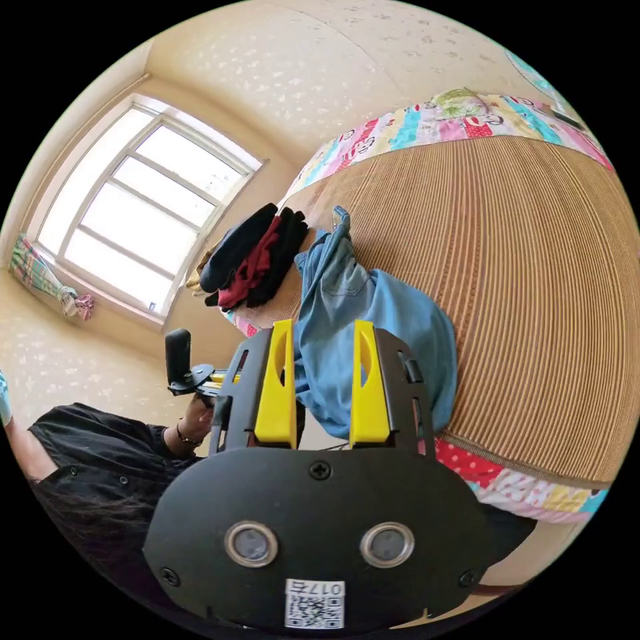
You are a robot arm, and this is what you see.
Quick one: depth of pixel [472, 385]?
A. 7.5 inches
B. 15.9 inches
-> A.
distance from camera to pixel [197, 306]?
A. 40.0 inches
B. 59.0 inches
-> B.
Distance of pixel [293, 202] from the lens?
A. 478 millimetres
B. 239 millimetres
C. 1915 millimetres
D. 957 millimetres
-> D.
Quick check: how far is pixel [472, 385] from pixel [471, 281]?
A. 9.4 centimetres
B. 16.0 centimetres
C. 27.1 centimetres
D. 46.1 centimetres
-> B.
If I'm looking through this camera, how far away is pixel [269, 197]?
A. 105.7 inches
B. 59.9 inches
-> B.
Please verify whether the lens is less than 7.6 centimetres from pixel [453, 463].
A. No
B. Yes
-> A.
